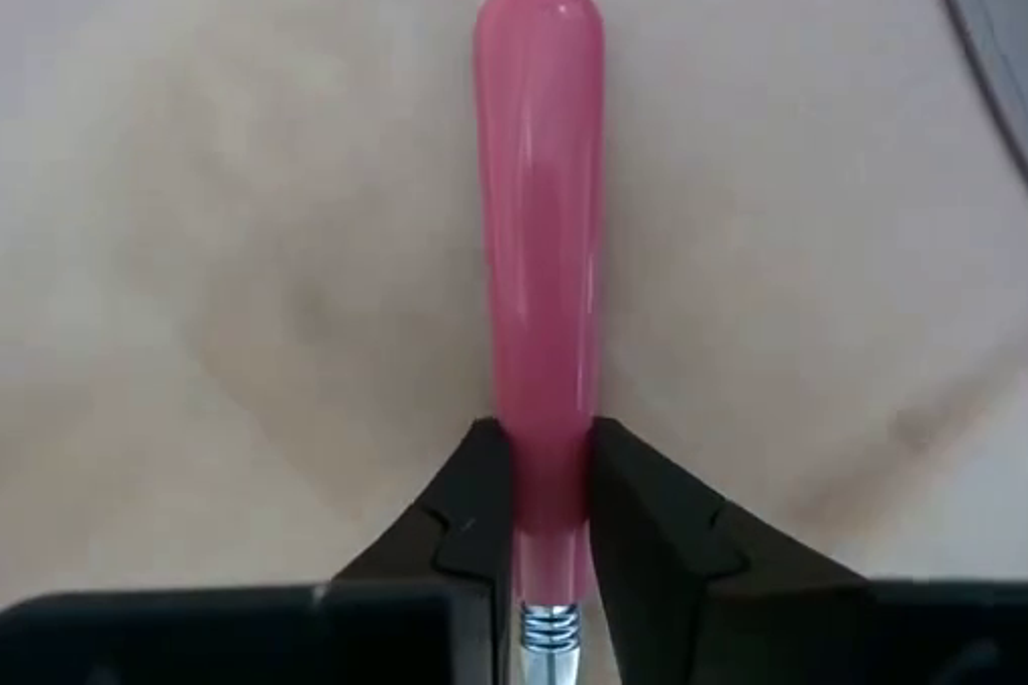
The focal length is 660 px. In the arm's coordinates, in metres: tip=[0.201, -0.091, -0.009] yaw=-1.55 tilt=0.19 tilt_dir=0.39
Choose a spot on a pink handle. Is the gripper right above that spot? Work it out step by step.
Pink handle: at (538, 59)
Where the gripper would land: (543, 443)
Error right in the image ≈ -0.001 m
Error up in the image ≈ 0.057 m
Image right, in the arm's axes = (cos(yaw), sin(yaw)) = (cos(-1.55), sin(-1.55)) = (0.021, -1.000)
Image up, in the arm's axes = (-sin(yaw), cos(yaw)) = (1.000, 0.021)
Move = error right × image right + error up × image up = -0.001 × (0.021, -1.000) + 0.057 × (1.000, 0.021) = (0.057, 0.002) m
New position = tip + move = (0.201, -0.091) + (0.057, 0.002) = (0.258, -0.089) m
Distance to move = √(0.057² + 0.002²) = 0.057 m
Lined up (within 0.02 m)? 0.057 ≥ 0.02, so no
